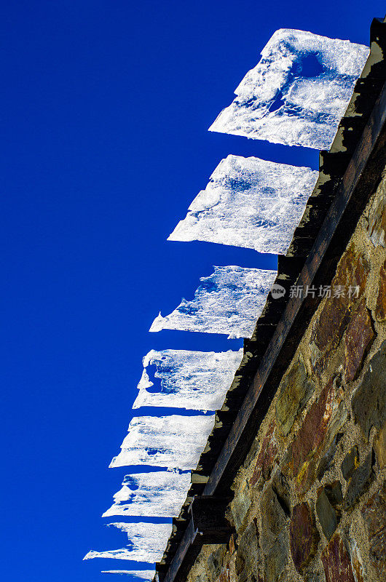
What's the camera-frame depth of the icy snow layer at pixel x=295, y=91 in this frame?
I'd estimate 2.14 meters.
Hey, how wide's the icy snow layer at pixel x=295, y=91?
Approximately 0.34 meters.
